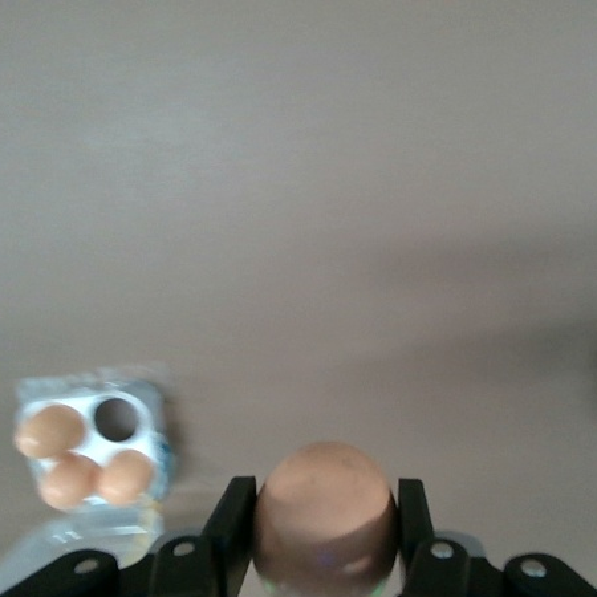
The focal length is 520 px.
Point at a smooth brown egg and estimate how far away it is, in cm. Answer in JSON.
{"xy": [69, 483], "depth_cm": 38.0}
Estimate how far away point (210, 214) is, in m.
0.391
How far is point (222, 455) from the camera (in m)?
0.446
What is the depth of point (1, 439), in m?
0.443
